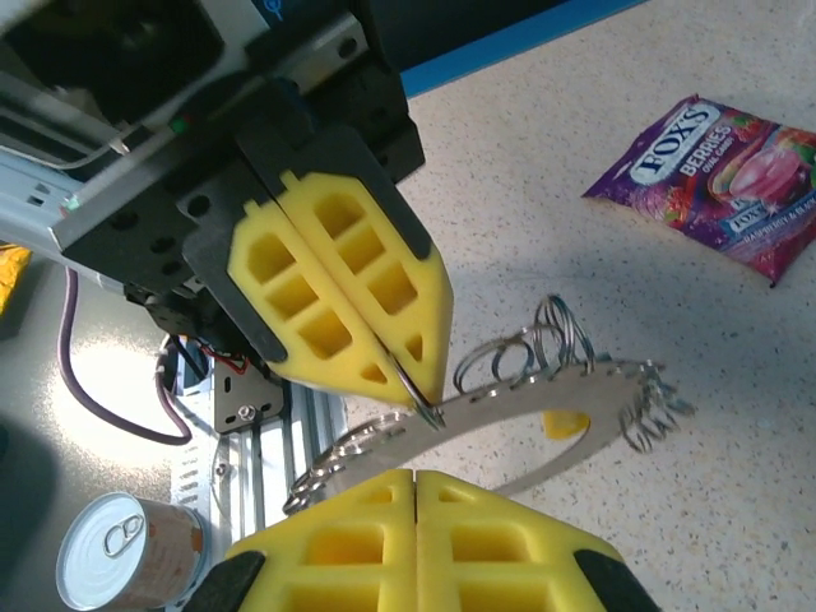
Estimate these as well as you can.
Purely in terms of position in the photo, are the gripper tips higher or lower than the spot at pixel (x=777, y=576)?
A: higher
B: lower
A
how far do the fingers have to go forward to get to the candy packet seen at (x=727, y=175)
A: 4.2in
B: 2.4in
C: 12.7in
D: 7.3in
C
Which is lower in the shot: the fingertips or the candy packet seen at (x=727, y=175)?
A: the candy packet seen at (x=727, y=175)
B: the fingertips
B
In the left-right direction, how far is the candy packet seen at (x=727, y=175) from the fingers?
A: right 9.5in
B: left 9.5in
A
